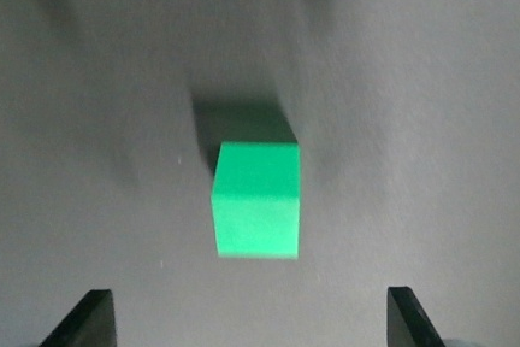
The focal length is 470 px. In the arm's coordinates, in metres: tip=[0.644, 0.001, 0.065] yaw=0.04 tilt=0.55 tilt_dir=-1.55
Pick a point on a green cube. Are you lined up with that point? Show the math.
Green cube: at (255, 194)
Going straight down, the gripper lands at: (257, 238)
Gap right in the picture: about 0.000 m
Gap up in the picture: about 0.022 m
Picture right, in the arm's axes = (cos(yaw), sin(yaw)) = (cos(0.04), sin(0.04)) = (0.999, 0.040)
Picture up, in the arm's axes = (-sin(yaw), cos(yaw)) = (-0.040, 0.999)
Move = gap right * picture right + gap up * picture up = 0.000 * (0.999, 0.040) + 0.022 * (-0.040, 0.999) = (-0.001, 0.022) m
Target = tip + move = (0.644, 0.001) + (-0.001, 0.022) = (0.643, 0.023) m
Distance to move = sqrt((-0.001)^2 + 0.022^2) = 0.022 m
Lined up (within 0.02 m)? 0.022 >= 0.02, so no
